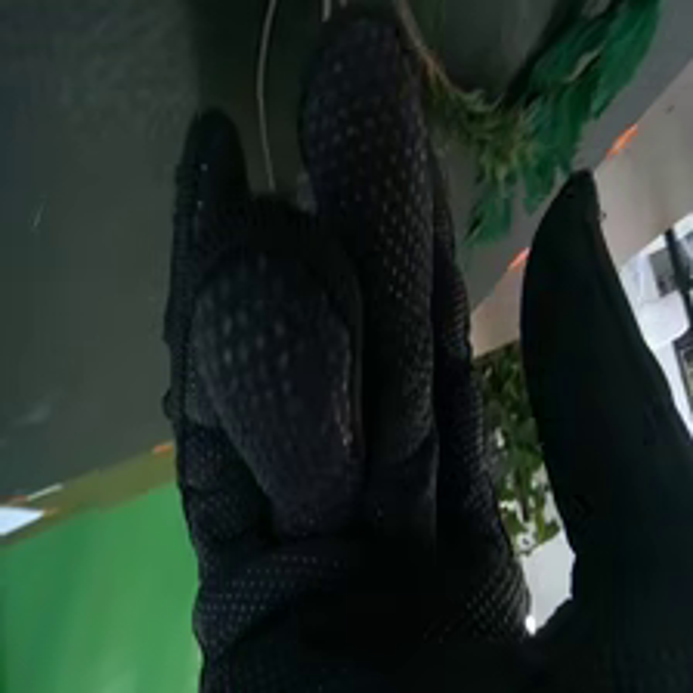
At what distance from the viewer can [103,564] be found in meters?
1.134

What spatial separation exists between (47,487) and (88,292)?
0.217m

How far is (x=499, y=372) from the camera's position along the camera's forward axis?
9.222 feet

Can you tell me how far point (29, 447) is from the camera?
219mm

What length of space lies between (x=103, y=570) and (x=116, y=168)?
1.335 metres

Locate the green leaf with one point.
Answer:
[589, 78]

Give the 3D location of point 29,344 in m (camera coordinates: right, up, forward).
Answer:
(-0.138, 0.000, 0.150)

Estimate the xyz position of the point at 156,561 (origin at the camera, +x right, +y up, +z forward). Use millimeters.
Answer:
(-649, -409, 1162)

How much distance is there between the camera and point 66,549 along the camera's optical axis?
3.679 feet

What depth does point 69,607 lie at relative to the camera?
1097mm

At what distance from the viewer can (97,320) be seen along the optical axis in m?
0.155

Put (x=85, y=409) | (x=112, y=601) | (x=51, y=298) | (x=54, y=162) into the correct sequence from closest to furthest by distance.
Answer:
(x=54, y=162) < (x=51, y=298) < (x=85, y=409) < (x=112, y=601)

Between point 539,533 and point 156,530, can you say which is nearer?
point 156,530

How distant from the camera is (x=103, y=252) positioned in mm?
128

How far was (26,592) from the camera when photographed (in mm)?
1081

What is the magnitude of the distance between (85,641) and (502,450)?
8.465 feet

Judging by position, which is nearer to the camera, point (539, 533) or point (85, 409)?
point (85, 409)

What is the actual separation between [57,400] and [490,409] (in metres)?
2.849
